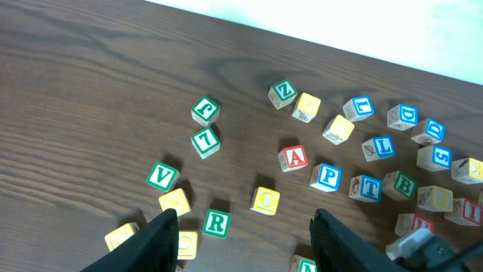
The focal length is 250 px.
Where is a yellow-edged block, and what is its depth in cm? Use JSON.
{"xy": [266, 200], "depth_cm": 31.6}
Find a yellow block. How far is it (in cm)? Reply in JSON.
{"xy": [123, 230], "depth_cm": 28.5}
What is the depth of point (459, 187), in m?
0.39
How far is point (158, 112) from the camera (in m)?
0.36
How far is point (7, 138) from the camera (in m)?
0.33
